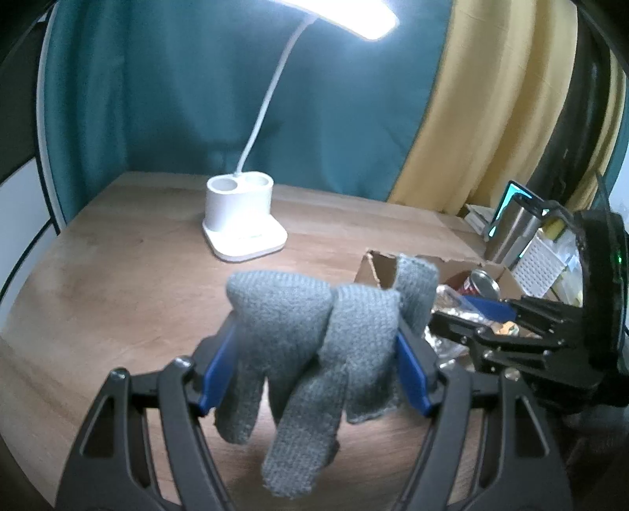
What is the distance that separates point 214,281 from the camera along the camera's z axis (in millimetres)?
253

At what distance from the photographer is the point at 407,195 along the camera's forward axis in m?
0.519

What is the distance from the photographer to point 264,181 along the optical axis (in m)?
0.316

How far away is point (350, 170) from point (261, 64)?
272 mm

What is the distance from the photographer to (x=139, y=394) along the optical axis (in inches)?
2.24

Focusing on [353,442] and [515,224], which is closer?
[353,442]

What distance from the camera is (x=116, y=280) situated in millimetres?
212

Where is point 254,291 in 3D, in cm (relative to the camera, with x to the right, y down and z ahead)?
(-2.5, 1.6, 10.1)

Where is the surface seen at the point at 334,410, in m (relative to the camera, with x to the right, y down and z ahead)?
(0.009, 0.065, 0.084)

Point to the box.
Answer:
(377,266)

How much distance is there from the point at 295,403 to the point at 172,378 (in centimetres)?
5.2

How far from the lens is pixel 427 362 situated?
0.244 feet

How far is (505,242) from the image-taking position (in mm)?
376

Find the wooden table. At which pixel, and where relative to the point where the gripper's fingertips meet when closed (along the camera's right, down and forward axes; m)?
(117, 283), offset (-0.226, -0.001, 0.079)

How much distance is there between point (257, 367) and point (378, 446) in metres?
0.151

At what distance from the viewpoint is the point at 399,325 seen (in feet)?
0.324

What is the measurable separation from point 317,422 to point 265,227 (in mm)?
278

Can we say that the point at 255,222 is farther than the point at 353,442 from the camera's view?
Yes

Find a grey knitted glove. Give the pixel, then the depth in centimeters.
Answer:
[311,346], 9.4 centimeters

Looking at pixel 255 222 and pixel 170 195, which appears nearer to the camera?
pixel 255 222
